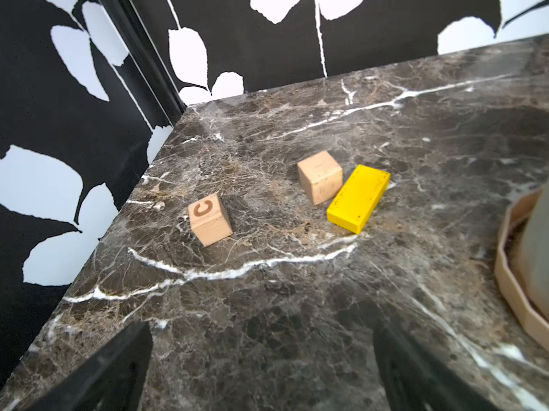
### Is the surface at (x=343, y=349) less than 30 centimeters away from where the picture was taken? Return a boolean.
True

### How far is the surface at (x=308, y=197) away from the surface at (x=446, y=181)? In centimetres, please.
Approximately 11.4 centimeters.

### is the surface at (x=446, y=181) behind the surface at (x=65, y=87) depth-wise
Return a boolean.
False

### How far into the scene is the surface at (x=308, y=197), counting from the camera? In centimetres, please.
Approximately 22.3 centimeters.

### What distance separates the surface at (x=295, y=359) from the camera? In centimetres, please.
Approximately 14.8 centimeters.

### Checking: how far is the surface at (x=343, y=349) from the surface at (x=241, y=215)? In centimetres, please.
Approximately 13.4 centimeters.

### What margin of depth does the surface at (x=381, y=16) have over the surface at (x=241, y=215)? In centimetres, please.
Approximately 9.8 centimeters.

